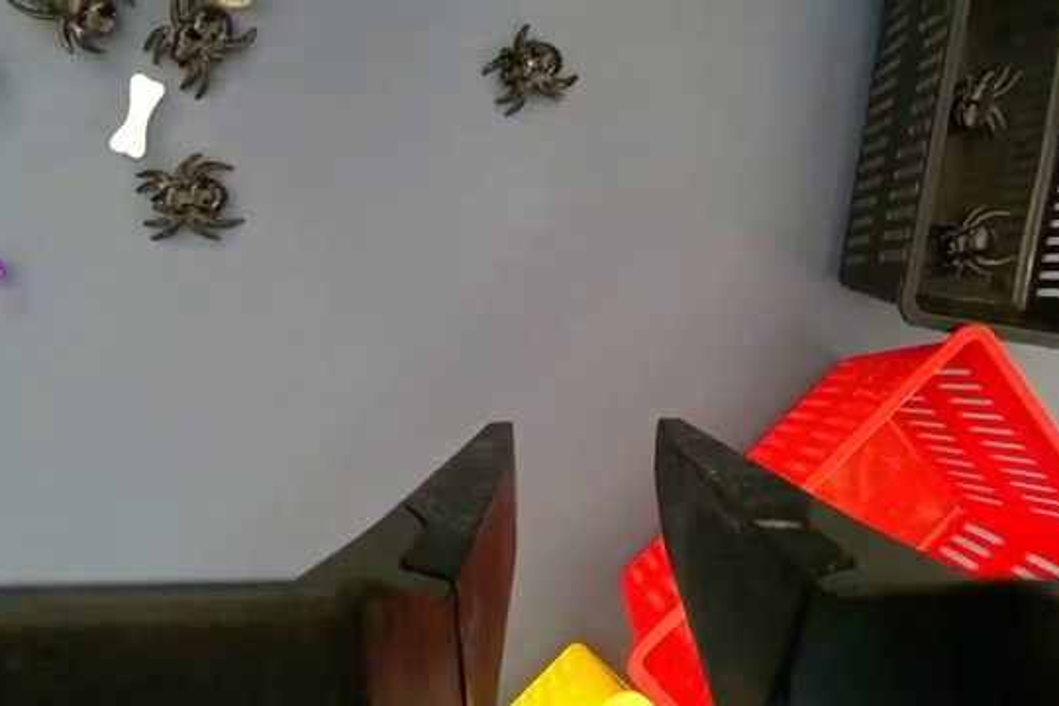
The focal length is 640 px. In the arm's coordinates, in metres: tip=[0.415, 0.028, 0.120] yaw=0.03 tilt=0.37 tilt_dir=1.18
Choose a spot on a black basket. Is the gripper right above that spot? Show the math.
Black basket: at (1058, 173)
Going straight down, the gripper lands at: (496, 397)
Gap right in the picture: about 0.224 m
Gap up in the picture: about 0.087 m
Picture right, in the arm's axes = (cos(yaw), sin(yaw)) = (cos(0.03), sin(0.03)) = (1.000, 0.030)
Picture up, in the arm's axes = (-sin(yaw), cos(yaw)) = (-0.030, 1.000)
Move = gap right * picture right + gap up * picture up = 0.224 * (1.000, 0.030) + 0.087 * (-0.030, 1.000) = (0.221, 0.094) m
New position = tip + move = (0.415, 0.028) + (0.221, 0.094) = (0.636, 0.122) m
Length of the move = sqrt(0.221^2 + 0.094^2) = 0.240 m
Lined up (within 0.02 m)? 0.240 >= 0.02, so no
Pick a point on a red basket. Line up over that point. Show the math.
Red basket: at (922, 442)
Going straight down, the gripper lands at: (496, 397)
Gap right in the picture: about 0.171 m
Gap up in the picture: about -0.021 m
Picture right, in the arm's axes = (cos(yaw), sin(yaw)) = (cos(0.03), sin(0.03)) = (1.000, 0.030)
Picture up, in the arm's axes = (-sin(yaw), cos(yaw)) = (-0.030, 1.000)
Move = gap right * picture right + gap up * picture up = 0.171 * (1.000, 0.030) + (-0.021) * (-0.030, 1.000) = (0.172, -0.016) m
New position = tip + move = (0.415, 0.028) + (0.172, -0.016) = (0.587, 0.012) m
Length of the move = sqrt(0.172^2 + (-0.016)^2) = 0.173 m
Lined up to begin with (within 0.02 m)? 0.173 >= 0.02, so no
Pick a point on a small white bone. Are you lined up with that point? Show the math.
Small white bone: at (128, 144)
Going straight down, the gripper lands at: (496, 397)
Gap right in the picture: about -0.119 m
Gap up in the picture: about 0.082 m
Picture right, in the arm's axes = (cos(yaw), sin(yaw)) = (cos(0.03), sin(0.03)) = (1.000, 0.030)
Picture up, in the arm's axes = (-sin(yaw), cos(yaw)) = (-0.030, 1.000)
Move = gap right * picture right + gap up * picture up = -0.119 * (1.000, 0.030) + 0.082 * (-0.030, 1.000) = (-0.121, 0.078) m
New position = tip + move = (0.415, 0.028) + (-0.121, 0.078) = (0.294, 0.106) m
Length of the move = sqrt((-0.121)^2 + 0.078^2) = 0.144 m
Lined up (within 0.02 m)? 0.144 >= 0.02, so no
